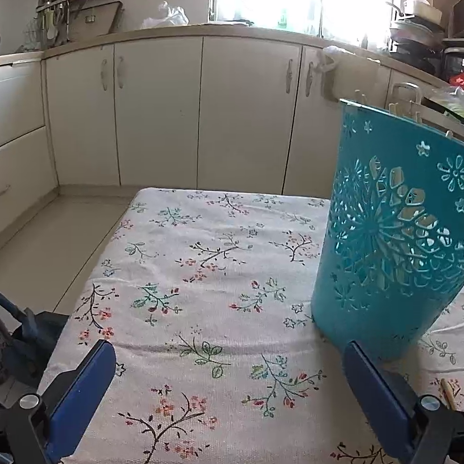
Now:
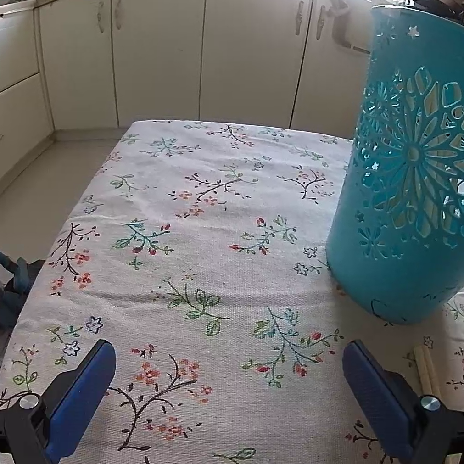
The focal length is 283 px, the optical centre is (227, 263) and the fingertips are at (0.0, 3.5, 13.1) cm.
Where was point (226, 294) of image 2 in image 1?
[227, 345]
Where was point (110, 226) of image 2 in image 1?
[127, 289]
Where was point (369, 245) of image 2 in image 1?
[342, 300]
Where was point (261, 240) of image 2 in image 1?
[255, 300]
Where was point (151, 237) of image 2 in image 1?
[163, 299]
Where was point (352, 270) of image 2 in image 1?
[331, 320]
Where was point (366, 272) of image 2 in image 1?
[343, 321]
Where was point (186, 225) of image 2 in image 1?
[192, 288]
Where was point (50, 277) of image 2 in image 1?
[77, 330]
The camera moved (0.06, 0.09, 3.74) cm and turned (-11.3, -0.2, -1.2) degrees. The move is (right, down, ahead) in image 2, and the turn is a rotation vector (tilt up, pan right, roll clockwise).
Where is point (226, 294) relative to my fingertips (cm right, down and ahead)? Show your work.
Match in image 1: (227, 345)
Lens distortion: small
Without the rotation = (227, 345) rotated by (11.3, 0.2, 1.2) degrees = (227, 287)
Disparity in y = 287 − 294 = -7 px, too small to triangulate
Estimated depth ≈ 15.8 cm
Right of the camera = (x − centre x) × depth ÷ focal length = (226 − 227) × 15.8 ÷ 283 = -0.1 cm
Down from the camera = (y − centre y) × depth ÷ focal length = (294 − 263) × 15.8 ÷ 283 = 1.7 cm
Offset = (right, down, depth) − fingertips = (-0.1, 1.7, 15.8) − (0.0, 3.5, 13.1) = (-0.1, -1.8, 2.7) cm
Would closing now pinch that exact spot? no
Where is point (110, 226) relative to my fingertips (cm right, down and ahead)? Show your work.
Match in image 1: (127, 289)
Lens distortion: too large to triangulate
Estimated depth ≈ 18.2 cm
Right of the camera ≈ -8.1 cm
Down from the camera ≈ -2.5 cm
Offset = (right, down, depth) − fingertips = (-8.1, -2.5, 18.2) − (0.0, 3.5, 13.1) = (-8.1, -6.0, 5.1) cm
Would closing now pinch that exact spot? no
